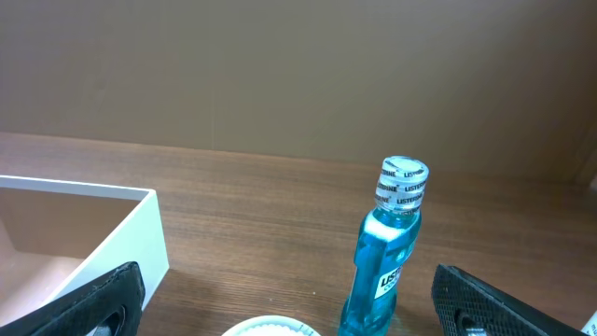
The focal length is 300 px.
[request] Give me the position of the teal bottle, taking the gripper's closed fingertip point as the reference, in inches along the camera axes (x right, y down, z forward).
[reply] (2.6, 0.2, 4.5)
